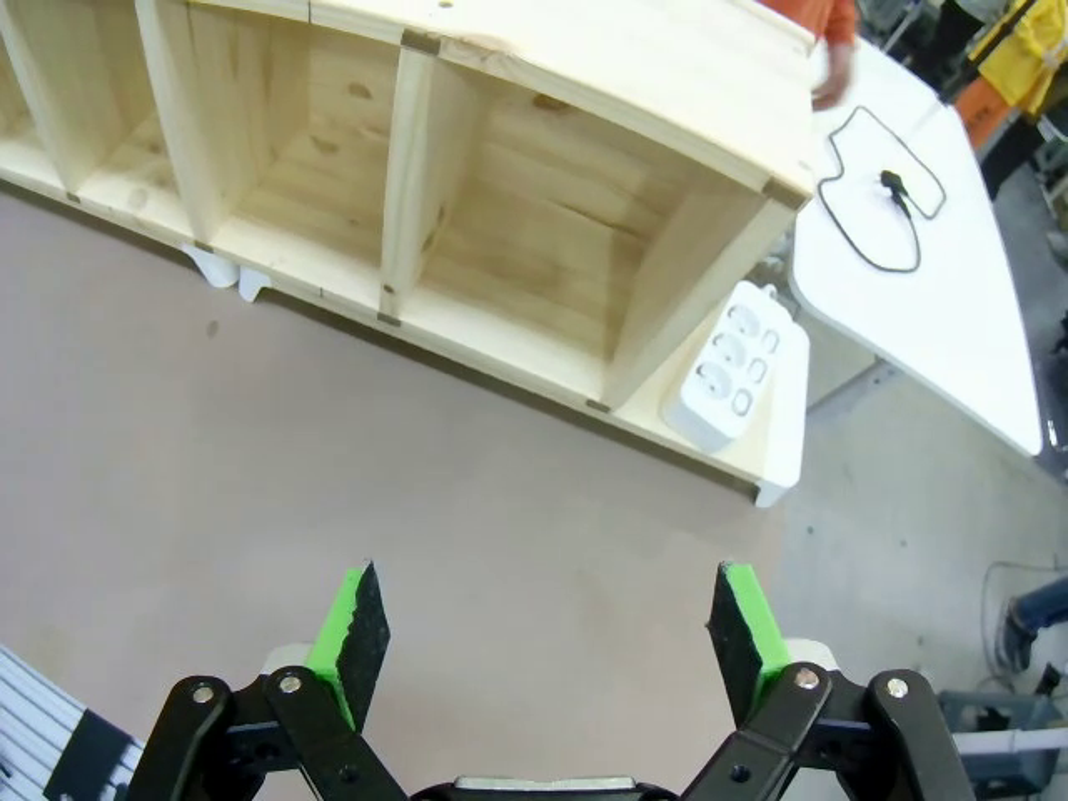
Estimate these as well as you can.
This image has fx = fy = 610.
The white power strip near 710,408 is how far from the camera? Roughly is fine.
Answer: around 50 centimetres
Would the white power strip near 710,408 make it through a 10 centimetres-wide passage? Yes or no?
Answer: yes
